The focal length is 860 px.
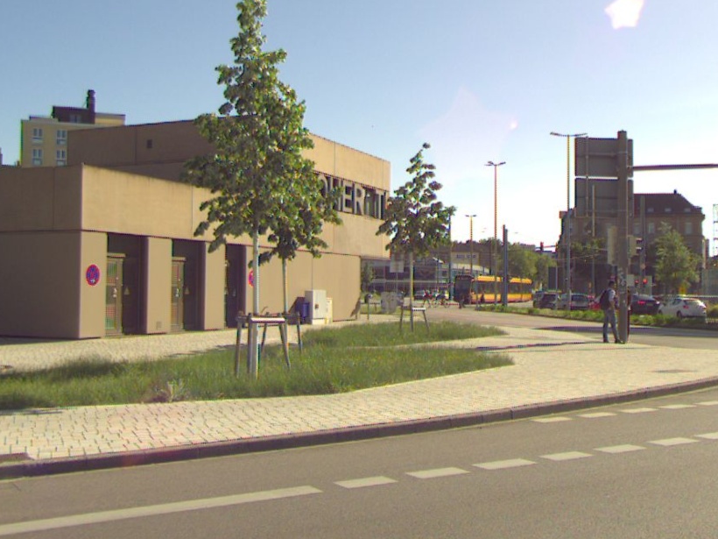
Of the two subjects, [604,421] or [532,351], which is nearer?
[604,421]

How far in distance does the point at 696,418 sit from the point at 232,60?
845 cm

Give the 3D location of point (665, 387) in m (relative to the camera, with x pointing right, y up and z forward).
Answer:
(4.42, -1.64, 12.48)

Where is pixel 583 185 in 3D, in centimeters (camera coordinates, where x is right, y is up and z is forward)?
(688, 247, 2649)

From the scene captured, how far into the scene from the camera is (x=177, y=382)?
11749mm

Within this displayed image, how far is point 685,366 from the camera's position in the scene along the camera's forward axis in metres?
14.8

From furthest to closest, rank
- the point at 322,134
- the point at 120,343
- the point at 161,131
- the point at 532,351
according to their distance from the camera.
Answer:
the point at 322,134, the point at 161,131, the point at 120,343, the point at 532,351

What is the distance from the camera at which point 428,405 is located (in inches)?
386

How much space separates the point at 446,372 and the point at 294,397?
4.07m

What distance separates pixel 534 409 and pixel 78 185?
16.5 m

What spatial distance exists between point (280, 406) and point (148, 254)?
1693 centimetres

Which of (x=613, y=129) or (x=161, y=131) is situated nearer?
(x=613, y=129)

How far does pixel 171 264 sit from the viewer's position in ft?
90.9

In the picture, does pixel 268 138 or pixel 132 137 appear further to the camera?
pixel 132 137

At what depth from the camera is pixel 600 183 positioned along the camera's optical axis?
87.3 ft

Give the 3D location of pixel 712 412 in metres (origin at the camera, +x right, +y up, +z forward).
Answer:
(4.02, -1.56, 9.88)

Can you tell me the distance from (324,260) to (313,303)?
8.94 feet

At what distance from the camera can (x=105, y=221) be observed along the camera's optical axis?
24.1m

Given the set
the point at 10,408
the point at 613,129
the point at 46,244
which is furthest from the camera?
the point at 613,129

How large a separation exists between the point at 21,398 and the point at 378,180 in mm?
32187

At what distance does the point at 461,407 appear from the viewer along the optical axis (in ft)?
32.2

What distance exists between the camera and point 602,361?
1613cm

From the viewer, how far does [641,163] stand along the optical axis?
26373mm
